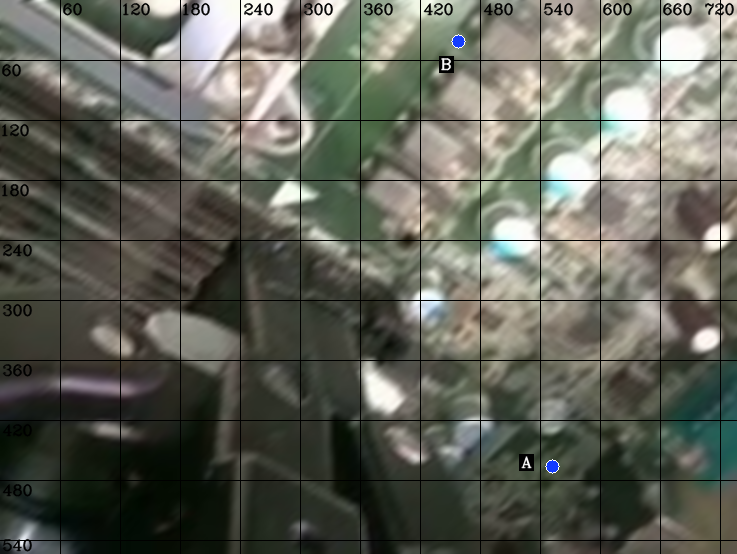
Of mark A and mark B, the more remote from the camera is mark A.
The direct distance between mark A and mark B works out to 9.7 centimetres.
